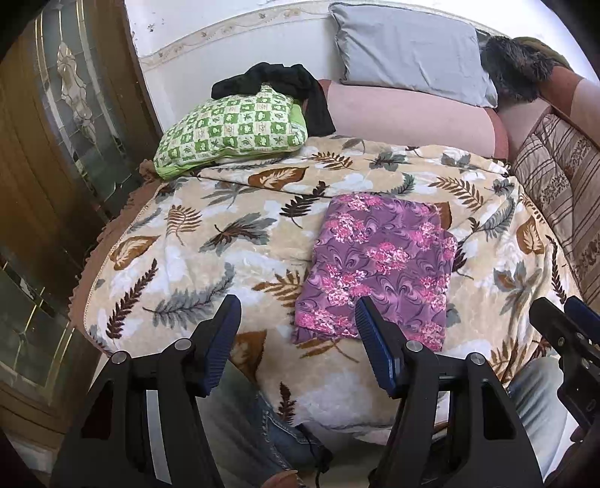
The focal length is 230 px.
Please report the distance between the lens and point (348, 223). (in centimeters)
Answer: Approximately 37.6 cm.
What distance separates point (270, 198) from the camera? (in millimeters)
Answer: Around 551 mm.
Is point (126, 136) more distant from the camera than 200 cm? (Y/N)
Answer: N
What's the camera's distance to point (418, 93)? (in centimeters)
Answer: Its depth is about 60.8 cm.
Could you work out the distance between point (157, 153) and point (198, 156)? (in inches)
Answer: Roughly 6.2 in in a straight line.
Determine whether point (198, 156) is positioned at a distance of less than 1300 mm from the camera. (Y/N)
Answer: Y
